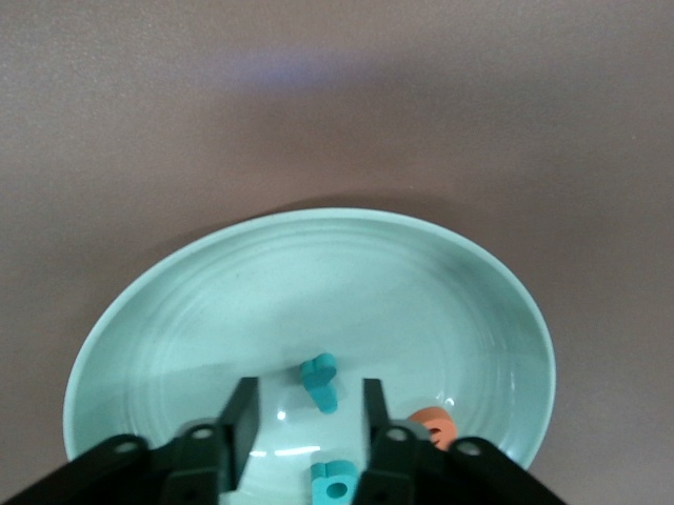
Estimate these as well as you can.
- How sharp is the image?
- Slightly soft and grainy.
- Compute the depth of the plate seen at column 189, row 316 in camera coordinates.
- That's 0.162 m.
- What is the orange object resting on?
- The orange object is resting on the pale green plate.
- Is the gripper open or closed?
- It is open.
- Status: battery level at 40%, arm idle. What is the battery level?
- The battery level is 40%.
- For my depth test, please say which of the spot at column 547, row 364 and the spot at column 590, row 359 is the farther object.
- Probably the spot at column 590, row 359.
